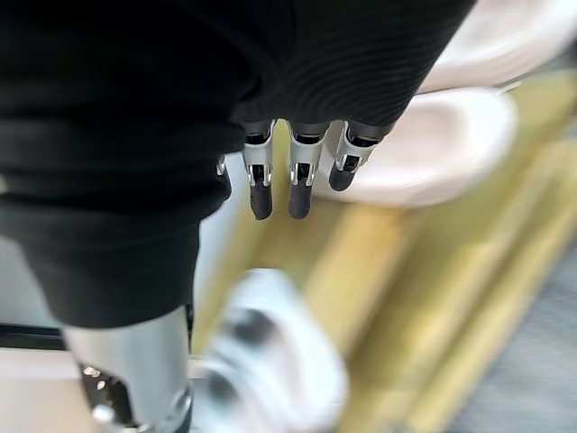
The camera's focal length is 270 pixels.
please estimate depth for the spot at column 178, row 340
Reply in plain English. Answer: 6.5 centimeters or so.
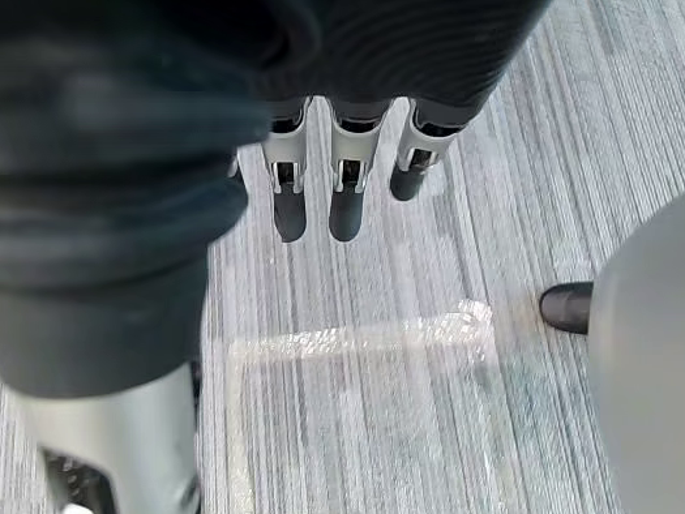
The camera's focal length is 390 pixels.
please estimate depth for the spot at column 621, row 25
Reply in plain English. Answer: 57.4 centimeters or so.
